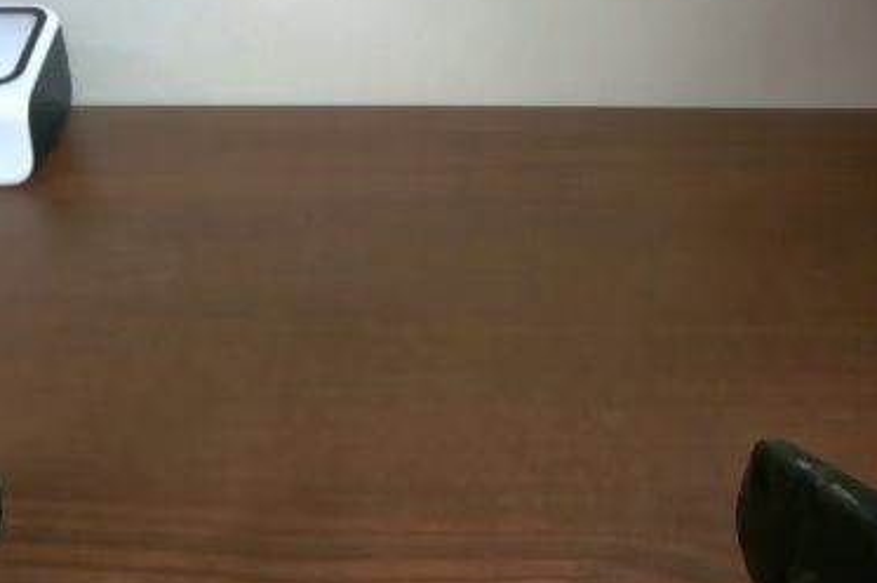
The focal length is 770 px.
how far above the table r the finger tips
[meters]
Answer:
Around 0.169 metres
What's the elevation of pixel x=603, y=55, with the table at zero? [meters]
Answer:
Around 0.044 metres
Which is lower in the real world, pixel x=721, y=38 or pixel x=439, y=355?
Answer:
Pixel x=439, y=355
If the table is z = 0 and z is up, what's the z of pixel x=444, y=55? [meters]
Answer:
Around 0.043 metres
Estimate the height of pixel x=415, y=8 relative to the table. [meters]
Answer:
Around 0.081 metres
